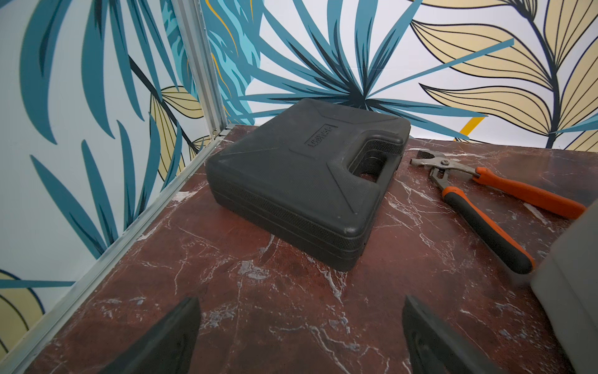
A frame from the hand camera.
6 centimeters forward along the gripper axis — would that still leave it short of the black moulded plastic case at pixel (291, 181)? Return a boolean.
Answer:
True
Sighting down the gripper, is the black moulded plastic case within 2 centimeters of that line? Return a boolean.
Answer:
True
